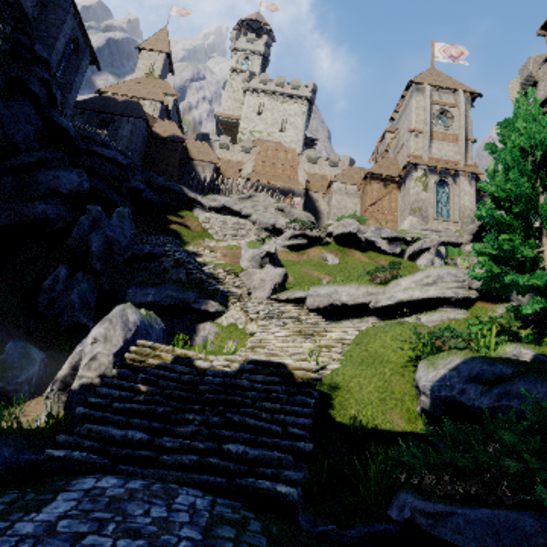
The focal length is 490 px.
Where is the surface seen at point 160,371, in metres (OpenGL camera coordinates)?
(-2.15, -1.80, -9.95)

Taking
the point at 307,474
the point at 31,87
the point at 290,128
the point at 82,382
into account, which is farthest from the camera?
the point at 290,128

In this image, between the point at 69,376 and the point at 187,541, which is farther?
the point at 69,376

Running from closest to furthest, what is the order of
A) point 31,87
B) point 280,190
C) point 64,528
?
point 64,528 < point 31,87 < point 280,190

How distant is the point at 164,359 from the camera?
1057 cm

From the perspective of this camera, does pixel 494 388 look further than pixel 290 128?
No

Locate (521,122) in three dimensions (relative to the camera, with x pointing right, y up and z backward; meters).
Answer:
(7.61, 4.65, -13.90)

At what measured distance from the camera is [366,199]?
4404 centimetres

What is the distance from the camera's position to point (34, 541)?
489cm

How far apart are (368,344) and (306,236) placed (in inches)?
666

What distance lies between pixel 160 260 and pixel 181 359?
13.4m

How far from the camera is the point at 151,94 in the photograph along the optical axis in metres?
49.1

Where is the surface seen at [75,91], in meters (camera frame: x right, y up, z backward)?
(-14.04, 13.07, -33.97)

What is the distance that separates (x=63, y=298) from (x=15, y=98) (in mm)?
12507

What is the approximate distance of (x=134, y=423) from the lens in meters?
8.35

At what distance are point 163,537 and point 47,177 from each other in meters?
26.4

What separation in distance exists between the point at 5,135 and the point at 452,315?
24.0 m

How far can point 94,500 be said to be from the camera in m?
6.00

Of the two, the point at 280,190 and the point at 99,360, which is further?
the point at 280,190

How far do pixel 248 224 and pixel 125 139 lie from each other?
13536 mm

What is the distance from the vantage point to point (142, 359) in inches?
405

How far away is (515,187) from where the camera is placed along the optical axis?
12.3m

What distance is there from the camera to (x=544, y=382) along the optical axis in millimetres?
7482
